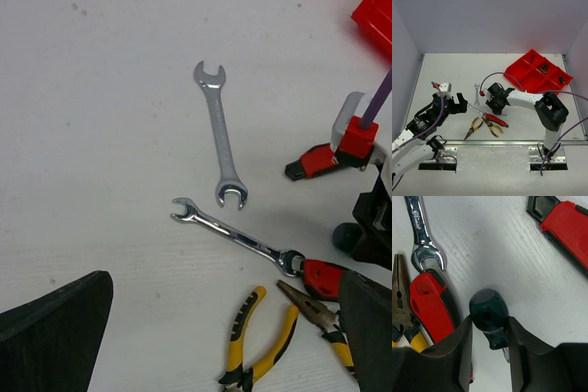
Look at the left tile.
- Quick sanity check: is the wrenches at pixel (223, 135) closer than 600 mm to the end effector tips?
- Yep.
